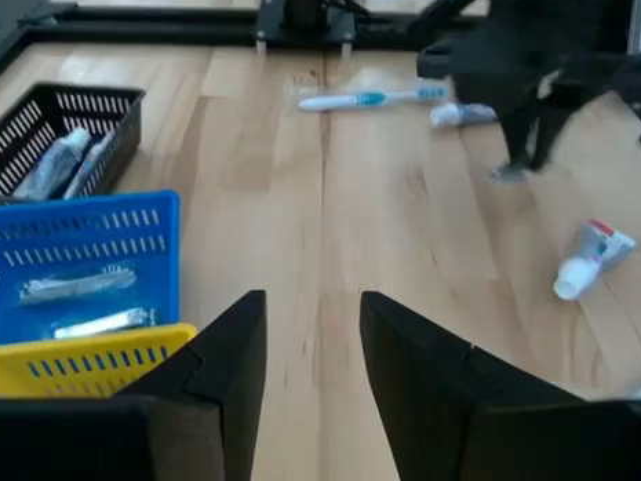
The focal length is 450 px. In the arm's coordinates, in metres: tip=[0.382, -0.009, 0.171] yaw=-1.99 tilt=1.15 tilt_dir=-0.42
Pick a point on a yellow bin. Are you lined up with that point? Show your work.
Yellow bin: at (83, 365)
Where the gripper would land if it went straight down: below the picture
Error right in the picture: about -0.117 m
Error up in the picture: about 0.061 m
Picture right, in the arm's axes = (cos(yaw), sin(yaw)) = (cos(-1.99), sin(-1.99)) = (-0.407, -0.913)
Picture up, in the arm's axes = (-sin(yaw), cos(yaw)) = (0.913, -0.407)
Move = error right * picture right + error up * picture up = -0.117 * (-0.407, -0.913) + 0.061 * (0.913, -0.407) = (0.103, 0.082) m
Target = tip + move = (0.382, -0.009) + (0.103, 0.082) = (0.485, 0.073) m
Distance to move = sqrt(0.103^2 + 0.082^2) = 0.132 m
Lined up (within 0.02 m)? 0.132 >= 0.02, so no
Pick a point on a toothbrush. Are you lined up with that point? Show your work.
Toothbrush: at (429, 94)
Where the gripper would land if it went straight down: below the picture
Error right in the picture: about 0.154 m
Error up in the picture: about 0.388 m
Picture right, in the arm's axes = (cos(yaw), sin(yaw)) = (cos(-1.99), sin(-1.99)) = (-0.407, -0.913)
Picture up, in the arm's axes = (-sin(yaw), cos(yaw)) = (0.913, -0.407)
Move = error right * picture right + error up * picture up = 0.154 * (-0.407, -0.913) + 0.388 * (0.913, -0.407) = (0.292, -0.299) m
Target = tip + move = (0.382, -0.009) + (0.292, -0.299) = (0.674, -0.308) m
Distance to move = sqrt(0.292^2 + (-0.299)^2) = 0.418 m
Lined up (within 0.02 m)? 0.418 >= 0.02, so no
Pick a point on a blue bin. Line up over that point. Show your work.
Blue bin: at (6, 246)
Where the gripper would land if it went straight down: below the picture
Error right in the picture: about -0.205 m
Error up in the picture: about 0.158 m
Picture right, in the arm's axes = (cos(yaw), sin(yaw)) = (cos(-1.99), sin(-1.99)) = (-0.407, -0.913)
Picture up, in the arm's axes = (-sin(yaw), cos(yaw)) = (0.913, -0.407)
Move = error right * picture right + error up * picture up = -0.205 * (-0.407, -0.913) + 0.158 * (0.913, -0.407) = (0.228, 0.123) m
Target = tip + move = (0.382, -0.009) + (0.228, 0.123) = (0.610, 0.114) m
Distance to move = sqrt(0.228^2 + 0.123^2) = 0.259 m
Lined up before moving (within 0.02 m)? 0.259 >= 0.02, so no
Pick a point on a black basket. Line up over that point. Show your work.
Black basket: at (55, 109)
Where the gripper would land if it went straight down: below the picture
Error right in the picture: about -0.223 m
Error up in the picture: about 0.326 m
Picture right, in the arm's axes = (cos(yaw), sin(yaw)) = (cos(-1.99), sin(-1.99)) = (-0.407, -0.913)
Picture up, in the arm's axes = (-sin(yaw), cos(yaw)) = (0.913, -0.407)
Move = error right * picture right + error up * picture up = -0.223 * (-0.407, -0.913) + 0.326 * (0.913, -0.407) = (0.388, 0.071) m
Target = tip + move = (0.382, -0.009) + (0.388, 0.071) = (0.770, 0.062) m
Distance to move = sqrt(0.388^2 + 0.071^2) = 0.394 m
Lined up before moving (within 0.02 m)? 0.394 >= 0.02, so no
